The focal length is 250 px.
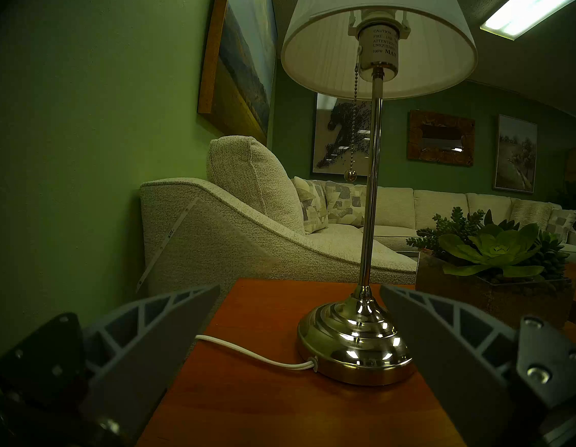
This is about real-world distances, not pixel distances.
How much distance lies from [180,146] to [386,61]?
26.85 inches

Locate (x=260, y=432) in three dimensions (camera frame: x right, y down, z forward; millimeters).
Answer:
(-22, 165, 175)

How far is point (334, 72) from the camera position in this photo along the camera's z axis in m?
0.342

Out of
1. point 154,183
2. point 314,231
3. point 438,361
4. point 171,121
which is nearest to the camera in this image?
point 438,361

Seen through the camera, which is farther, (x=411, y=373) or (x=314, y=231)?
(x=314, y=231)

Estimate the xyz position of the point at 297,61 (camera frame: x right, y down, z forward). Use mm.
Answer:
(12, -207, 299)

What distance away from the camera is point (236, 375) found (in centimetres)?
24.2

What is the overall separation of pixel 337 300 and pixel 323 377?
7.66 inches

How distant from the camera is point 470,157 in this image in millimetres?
2789

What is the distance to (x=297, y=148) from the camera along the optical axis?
9.217 ft

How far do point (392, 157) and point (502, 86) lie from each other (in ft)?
6.188

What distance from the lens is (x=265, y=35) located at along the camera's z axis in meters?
1.556

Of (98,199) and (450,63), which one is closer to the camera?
(450,63)

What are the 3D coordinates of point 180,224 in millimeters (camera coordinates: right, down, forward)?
(-237, 4, 542)

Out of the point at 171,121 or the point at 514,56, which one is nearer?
the point at 171,121

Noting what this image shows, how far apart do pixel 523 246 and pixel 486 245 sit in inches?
2.20

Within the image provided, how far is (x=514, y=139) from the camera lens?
2689 millimetres

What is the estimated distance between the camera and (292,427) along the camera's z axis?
7.18 inches

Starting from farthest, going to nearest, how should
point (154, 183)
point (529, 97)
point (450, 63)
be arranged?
point (529, 97) → point (154, 183) → point (450, 63)

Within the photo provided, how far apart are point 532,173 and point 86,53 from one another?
14.322 feet

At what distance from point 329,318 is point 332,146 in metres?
2.734

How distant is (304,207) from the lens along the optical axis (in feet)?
6.074

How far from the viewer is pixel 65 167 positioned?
358 millimetres
